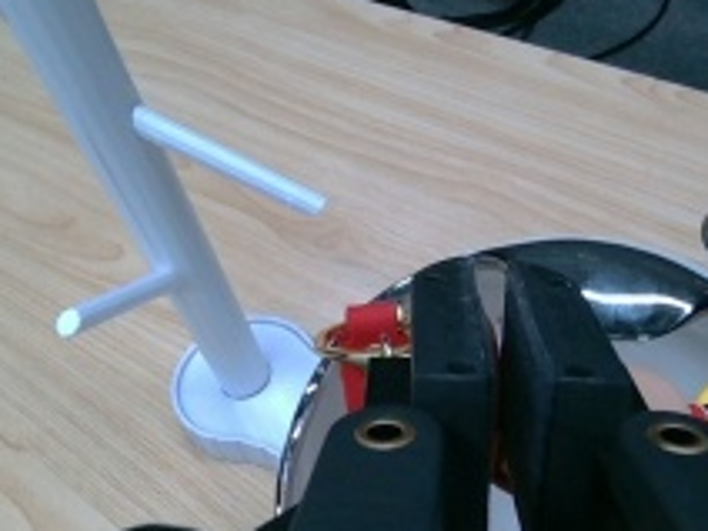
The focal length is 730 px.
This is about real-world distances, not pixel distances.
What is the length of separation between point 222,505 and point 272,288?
10.3 cm

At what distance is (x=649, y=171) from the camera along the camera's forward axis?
0.334m

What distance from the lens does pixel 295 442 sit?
0.575ft

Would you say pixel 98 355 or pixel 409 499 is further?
pixel 98 355

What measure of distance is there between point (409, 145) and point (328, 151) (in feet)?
0.139

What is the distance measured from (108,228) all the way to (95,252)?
0.051 feet

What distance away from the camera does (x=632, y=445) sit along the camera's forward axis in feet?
0.219

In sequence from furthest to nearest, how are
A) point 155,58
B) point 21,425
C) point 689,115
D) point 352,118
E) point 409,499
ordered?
point 155,58 > point 352,118 > point 689,115 > point 21,425 > point 409,499

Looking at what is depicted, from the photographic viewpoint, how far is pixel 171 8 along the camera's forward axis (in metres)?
0.518

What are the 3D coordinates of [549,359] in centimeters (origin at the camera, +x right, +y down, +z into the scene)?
(2.2, 1.0, 7.8)

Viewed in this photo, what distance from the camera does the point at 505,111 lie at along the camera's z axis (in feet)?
1.252

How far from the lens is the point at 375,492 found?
63 mm

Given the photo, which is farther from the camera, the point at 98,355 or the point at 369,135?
the point at 369,135

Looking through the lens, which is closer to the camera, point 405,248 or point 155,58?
point 405,248

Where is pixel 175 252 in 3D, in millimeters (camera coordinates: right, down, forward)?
(-52, -4, 223)

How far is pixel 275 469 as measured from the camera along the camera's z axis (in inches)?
10.60

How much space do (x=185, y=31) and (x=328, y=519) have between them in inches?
18.92

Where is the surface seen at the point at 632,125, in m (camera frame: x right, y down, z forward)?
(0.141, -0.071, 0.357)

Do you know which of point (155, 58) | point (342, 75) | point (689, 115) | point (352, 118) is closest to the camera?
point (689, 115)

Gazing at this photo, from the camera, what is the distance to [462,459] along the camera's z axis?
7.9cm

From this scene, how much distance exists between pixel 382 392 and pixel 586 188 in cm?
27.0

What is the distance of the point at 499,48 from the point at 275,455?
274 millimetres

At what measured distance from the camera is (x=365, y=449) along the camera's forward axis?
2.74 inches
